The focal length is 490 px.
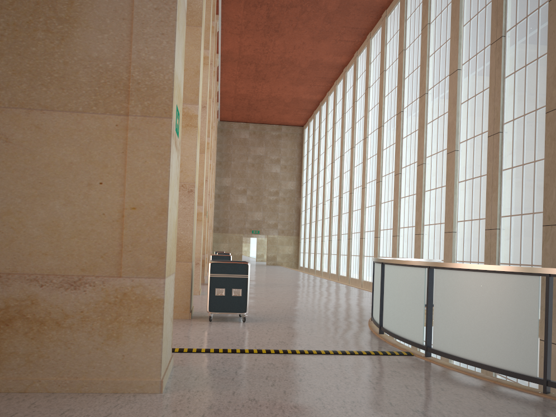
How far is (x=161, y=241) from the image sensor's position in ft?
20.8

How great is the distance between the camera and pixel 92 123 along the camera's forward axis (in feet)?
20.9

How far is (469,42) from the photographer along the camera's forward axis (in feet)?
69.4

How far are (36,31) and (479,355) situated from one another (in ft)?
25.8

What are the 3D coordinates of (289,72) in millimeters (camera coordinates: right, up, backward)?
(1016, 11765, -43714)

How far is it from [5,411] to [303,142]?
188 feet

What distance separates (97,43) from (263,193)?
54520mm

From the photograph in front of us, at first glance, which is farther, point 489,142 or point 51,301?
point 489,142

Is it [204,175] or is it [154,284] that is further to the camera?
[204,175]

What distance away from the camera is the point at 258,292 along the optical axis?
2167cm

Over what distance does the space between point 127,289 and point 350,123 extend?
35558 millimetres

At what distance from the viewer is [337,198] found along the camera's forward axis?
4297 centimetres

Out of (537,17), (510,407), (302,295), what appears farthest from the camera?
(302,295)

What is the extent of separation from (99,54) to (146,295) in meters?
3.14

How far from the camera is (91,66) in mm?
6425

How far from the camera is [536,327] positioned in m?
6.96

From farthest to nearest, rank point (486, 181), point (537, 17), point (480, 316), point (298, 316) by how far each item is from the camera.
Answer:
point (486, 181), point (537, 17), point (298, 316), point (480, 316)

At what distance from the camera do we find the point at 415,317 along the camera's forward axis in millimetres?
9419

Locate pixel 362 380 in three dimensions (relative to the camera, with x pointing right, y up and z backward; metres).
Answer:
(1.25, -2.53, -7.13)

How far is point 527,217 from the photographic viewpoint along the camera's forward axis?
16329 millimetres

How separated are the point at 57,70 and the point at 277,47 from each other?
3401 centimetres

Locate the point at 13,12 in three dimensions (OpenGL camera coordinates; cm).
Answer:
(-332, 245, -636)

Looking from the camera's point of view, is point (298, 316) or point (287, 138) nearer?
point (298, 316)
